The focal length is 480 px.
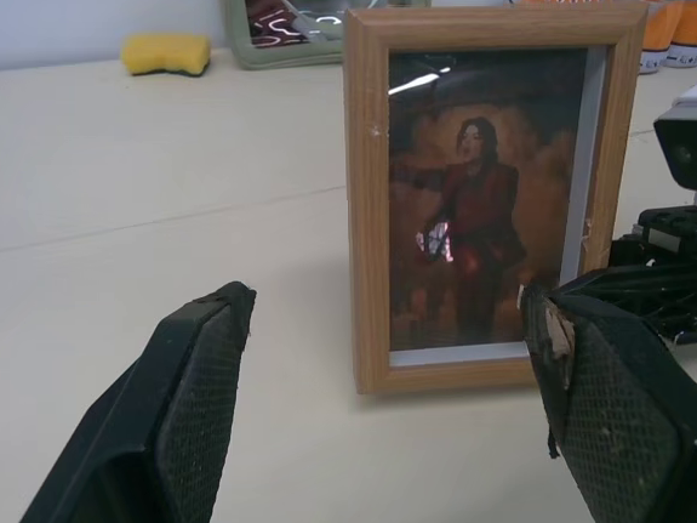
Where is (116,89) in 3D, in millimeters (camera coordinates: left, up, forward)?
(275, 205, 561)

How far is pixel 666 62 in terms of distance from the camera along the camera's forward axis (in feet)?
2.012

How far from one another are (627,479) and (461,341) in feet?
0.530

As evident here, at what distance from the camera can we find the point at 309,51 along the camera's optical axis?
1.942 feet

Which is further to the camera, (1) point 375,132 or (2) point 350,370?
(2) point 350,370

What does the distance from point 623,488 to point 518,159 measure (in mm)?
154

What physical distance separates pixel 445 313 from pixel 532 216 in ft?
0.191

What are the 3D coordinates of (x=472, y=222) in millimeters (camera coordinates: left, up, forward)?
(-53, 17, 207)

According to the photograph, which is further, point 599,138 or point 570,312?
point 599,138

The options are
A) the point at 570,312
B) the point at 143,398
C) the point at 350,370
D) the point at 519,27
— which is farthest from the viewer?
the point at 350,370

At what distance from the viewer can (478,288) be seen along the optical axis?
21.9cm

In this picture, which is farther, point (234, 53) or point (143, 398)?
point (234, 53)

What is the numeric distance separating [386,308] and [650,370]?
0.464ft

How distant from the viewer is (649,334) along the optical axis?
0.240 feet

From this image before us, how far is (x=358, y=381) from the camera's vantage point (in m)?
0.221

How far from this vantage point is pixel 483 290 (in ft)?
0.721

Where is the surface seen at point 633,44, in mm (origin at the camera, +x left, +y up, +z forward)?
(-109, 83, 181)

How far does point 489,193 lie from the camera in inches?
8.00

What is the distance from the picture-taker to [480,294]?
22.0 cm

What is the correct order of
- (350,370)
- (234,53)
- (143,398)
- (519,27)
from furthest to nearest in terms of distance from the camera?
1. (234,53)
2. (350,370)
3. (519,27)
4. (143,398)

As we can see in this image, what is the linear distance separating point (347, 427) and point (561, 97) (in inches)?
6.79

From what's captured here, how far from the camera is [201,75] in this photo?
0.585 meters

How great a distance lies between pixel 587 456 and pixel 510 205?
144mm
